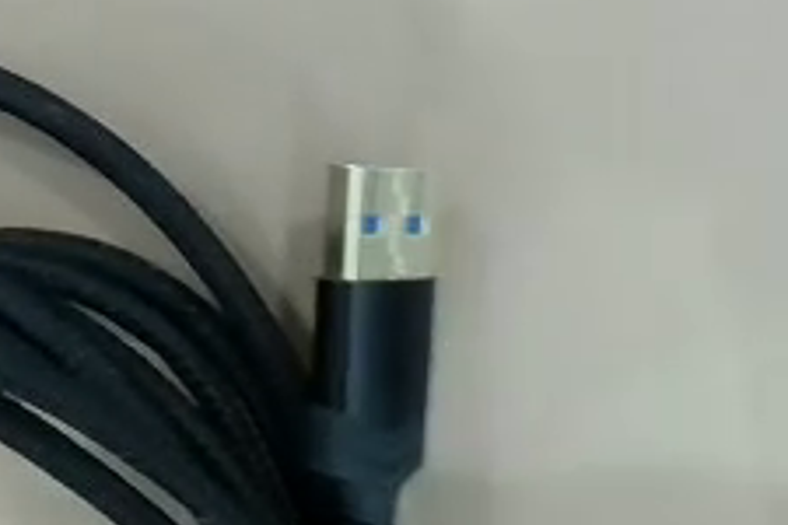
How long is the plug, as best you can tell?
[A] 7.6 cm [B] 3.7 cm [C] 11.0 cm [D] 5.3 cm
B
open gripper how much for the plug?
1.2 cm
